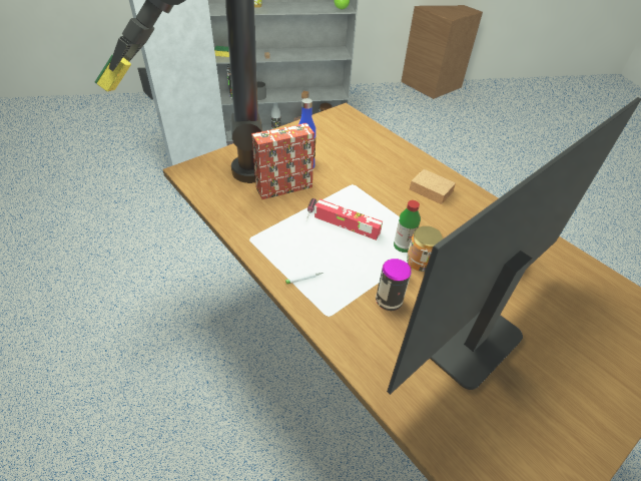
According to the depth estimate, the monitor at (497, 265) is 0.8m from the camera.
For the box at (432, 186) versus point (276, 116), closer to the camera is the box at (432, 186).
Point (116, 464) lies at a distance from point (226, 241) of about 1.1m.
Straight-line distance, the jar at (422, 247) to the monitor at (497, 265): 0.3m.
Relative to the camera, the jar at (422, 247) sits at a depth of 1.1m.
